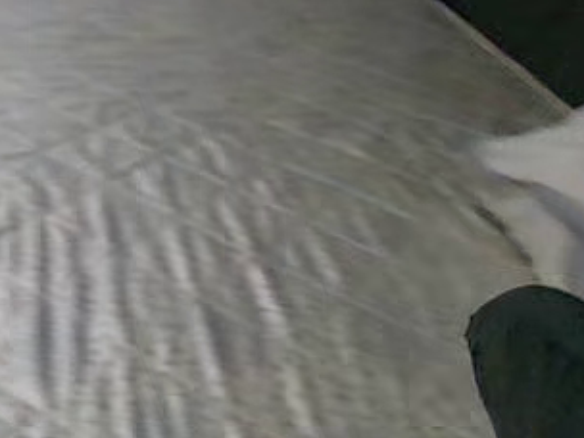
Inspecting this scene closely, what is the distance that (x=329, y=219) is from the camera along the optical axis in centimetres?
84.1

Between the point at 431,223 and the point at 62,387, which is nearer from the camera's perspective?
the point at 62,387

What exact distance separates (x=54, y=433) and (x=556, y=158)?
21.77 inches

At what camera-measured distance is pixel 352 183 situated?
0.915 meters

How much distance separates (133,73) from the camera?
3.455ft

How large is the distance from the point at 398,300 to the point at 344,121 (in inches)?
14.33

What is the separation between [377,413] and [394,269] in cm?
20.4

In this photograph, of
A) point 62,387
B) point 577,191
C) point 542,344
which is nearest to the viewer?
point 542,344

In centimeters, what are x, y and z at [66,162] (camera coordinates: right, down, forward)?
(-24.4, -6.2, 83.0)

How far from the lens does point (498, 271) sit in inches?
32.46

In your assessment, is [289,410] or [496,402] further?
[289,410]

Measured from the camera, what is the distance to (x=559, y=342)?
90 mm

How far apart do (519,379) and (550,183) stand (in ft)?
2.422

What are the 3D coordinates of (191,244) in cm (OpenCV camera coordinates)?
(-9.7, 2.5, 74.7)

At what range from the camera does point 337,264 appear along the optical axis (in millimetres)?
775

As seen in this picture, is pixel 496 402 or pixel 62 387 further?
pixel 62 387

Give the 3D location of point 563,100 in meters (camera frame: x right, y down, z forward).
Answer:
(0.391, -0.171, 1.237)

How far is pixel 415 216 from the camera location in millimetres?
882

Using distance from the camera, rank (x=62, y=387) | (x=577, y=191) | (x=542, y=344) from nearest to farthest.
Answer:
1. (x=542, y=344)
2. (x=62, y=387)
3. (x=577, y=191)

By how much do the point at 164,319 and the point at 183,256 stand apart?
0.094m

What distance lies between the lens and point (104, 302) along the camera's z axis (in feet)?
2.133

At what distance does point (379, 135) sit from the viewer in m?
1.034

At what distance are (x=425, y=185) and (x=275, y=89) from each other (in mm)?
270
